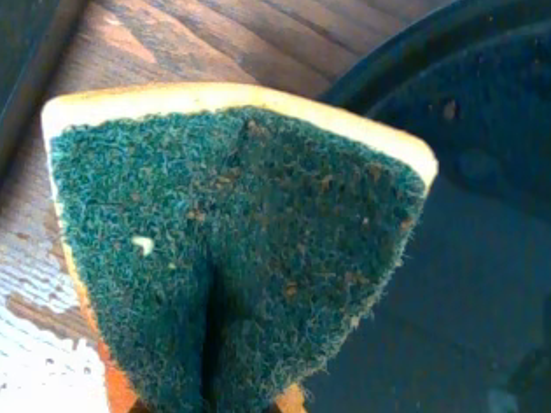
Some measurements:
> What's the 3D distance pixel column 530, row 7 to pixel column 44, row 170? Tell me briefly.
Measured in 3D, the distance from pixel column 530, row 7 to pixel column 44, row 170 is 20.1 cm.
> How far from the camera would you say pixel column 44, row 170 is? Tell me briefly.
From where the picture was taken, pixel column 44, row 170 is about 22.0 cm away.
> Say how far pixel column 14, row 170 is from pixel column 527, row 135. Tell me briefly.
The estimated distance from pixel column 527, row 135 to pixel column 14, row 170 is 20.6 cm.
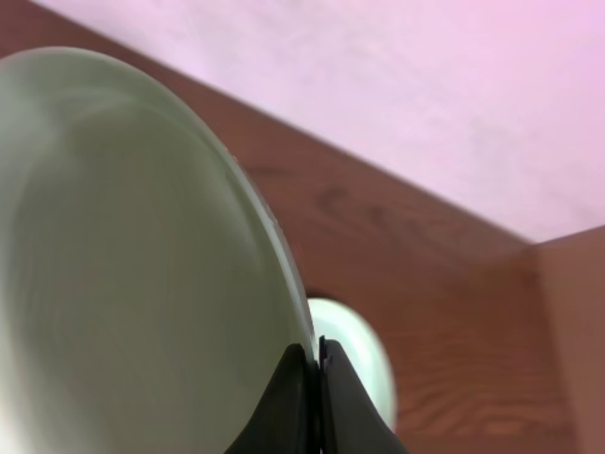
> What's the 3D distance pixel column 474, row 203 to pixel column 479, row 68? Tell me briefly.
Measured in 3D, the distance from pixel column 474, row 203 to pixel column 479, row 68 is 32.4 cm.
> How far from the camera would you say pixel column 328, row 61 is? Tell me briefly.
From where the picture was taken, pixel column 328, row 61 is about 42.7 cm away.
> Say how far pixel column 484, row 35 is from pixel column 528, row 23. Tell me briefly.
The estimated distance from pixel column 528, row 23 to pixel column 484, row 35 is 4.0 cm.
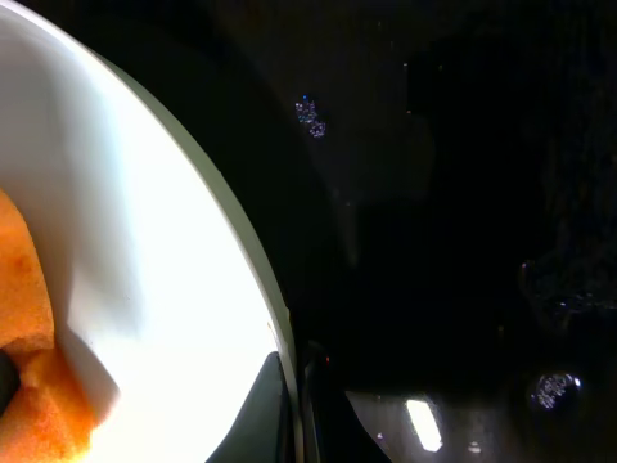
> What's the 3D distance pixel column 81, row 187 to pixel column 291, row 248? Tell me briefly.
Measured in 3D, the distance from pixel column 81, row 187 to pixel column 291, row 248 is 6.2 cm.
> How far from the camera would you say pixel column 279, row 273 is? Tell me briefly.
From where the picture was taken, pixel column 279, row 273 is about 9.9 cm away.
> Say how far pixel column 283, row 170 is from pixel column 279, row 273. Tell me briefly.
The estimated distance from pixel column 279, row 273 to pixel column 283, row 170 is 2.4 cm.
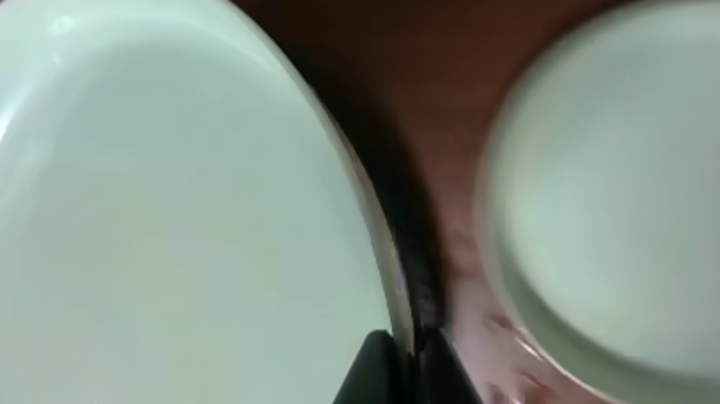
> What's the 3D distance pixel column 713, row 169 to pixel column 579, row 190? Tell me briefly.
Measured in 3D, the distance from pixel column 713, row 169 to pixel column 579, row 190 is 5.9 cm.
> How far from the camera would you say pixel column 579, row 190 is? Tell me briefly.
From where the picture was taken, pixel column 579, row 190 is about 26.7 cm away.
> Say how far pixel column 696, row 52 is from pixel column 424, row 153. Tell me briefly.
The estimated distance from pixel column 424, row 153 to pixel column 696, row 52 is 13.2 cm.
